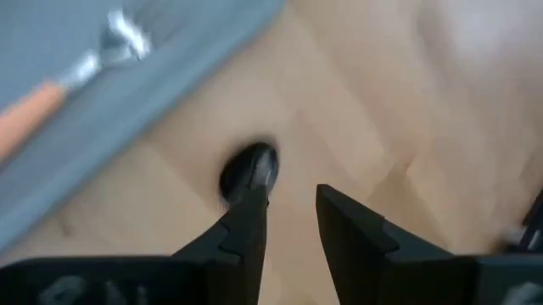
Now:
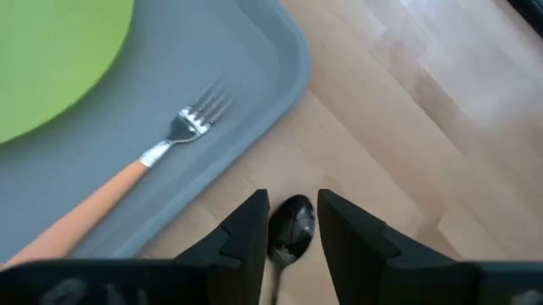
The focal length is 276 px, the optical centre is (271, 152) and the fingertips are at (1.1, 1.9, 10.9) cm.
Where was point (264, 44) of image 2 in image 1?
out of view
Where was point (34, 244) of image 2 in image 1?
out of view
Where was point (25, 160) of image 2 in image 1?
out of view
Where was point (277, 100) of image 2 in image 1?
[244, 15]
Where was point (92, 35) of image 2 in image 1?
out of view
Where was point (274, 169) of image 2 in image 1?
[234, 103]
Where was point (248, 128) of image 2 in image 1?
[203, 50]
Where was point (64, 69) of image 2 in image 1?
out of view
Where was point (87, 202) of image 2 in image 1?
out of view
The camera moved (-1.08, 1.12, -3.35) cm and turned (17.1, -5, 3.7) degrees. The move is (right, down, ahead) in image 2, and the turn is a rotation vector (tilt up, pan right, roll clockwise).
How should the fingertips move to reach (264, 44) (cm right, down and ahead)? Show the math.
In image 1: out of view, so can't triangulate
Depth by eye ≈ 25.4 cm
Right of the camera = (x - centre x) * depth / focal length = (264 - 271) * 25.4 / 276 = -0.6 cm
Down from the camera = (y - centre y) * depth / focal length = (44 - 152) * 25.4 / 276 = -9.9 cm
Offset = (right, down, depth) - fingertips = (-0.6, -9.9, 25.4) - (1.1, 1.9, 10.9) = (-1.7, -11.8, 14.5) cm
Is that point where the fingertips would close? no
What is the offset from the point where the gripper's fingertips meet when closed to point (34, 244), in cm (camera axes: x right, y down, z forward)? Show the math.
In image 1: out of view, so can't triangulate
Depth by eye ≈ 15.9 cm
Right of the camera ≈ -13.9 cm
Down from the camera ≈ 5.4 cm
Offset = (right, down, depth) - fingertips = (-13.9, 5.4, 15.9) - (1.1, 1.9, 10.9) = (-15.0, 3.5, 5.0) cm
Is that point where the fingertips would close? no
